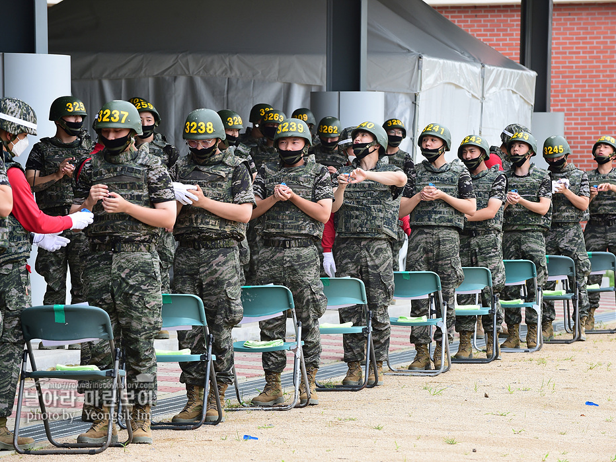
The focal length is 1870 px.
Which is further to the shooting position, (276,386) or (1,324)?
(276,386)

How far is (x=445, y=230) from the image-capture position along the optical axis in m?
17.3

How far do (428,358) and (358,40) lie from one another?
7.60 meters

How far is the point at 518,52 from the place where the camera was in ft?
125

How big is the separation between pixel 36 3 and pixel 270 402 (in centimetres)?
519

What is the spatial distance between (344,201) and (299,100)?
12307 millimetres

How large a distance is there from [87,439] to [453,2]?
88.6ft

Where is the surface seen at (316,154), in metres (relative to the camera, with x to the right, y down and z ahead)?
(0.09, -0.88, 21.31)

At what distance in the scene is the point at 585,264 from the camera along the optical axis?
21769 millimetres

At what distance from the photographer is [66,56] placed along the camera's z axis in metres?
17.1

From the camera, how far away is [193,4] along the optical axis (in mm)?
28842

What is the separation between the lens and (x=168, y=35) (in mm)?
27717

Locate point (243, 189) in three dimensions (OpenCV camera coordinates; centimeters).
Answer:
(-43, -28, 1258)

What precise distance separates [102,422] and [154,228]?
1.20 metres

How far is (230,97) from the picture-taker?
90.1 ft

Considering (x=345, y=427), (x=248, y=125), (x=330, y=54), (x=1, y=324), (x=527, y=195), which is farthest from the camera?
(x=248, y=125)

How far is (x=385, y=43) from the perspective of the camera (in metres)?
27.1

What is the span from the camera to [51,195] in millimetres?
15529

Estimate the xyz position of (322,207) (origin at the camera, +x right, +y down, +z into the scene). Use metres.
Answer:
(0.11, -0.18, 13.92)

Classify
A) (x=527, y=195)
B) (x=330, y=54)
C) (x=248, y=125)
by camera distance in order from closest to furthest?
(x=527, y=195) < (x=330, y=54) < (x=248, y=125)

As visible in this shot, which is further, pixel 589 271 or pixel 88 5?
pixel 88 5

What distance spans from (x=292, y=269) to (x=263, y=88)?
1404 cm

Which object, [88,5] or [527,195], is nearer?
[527,195]
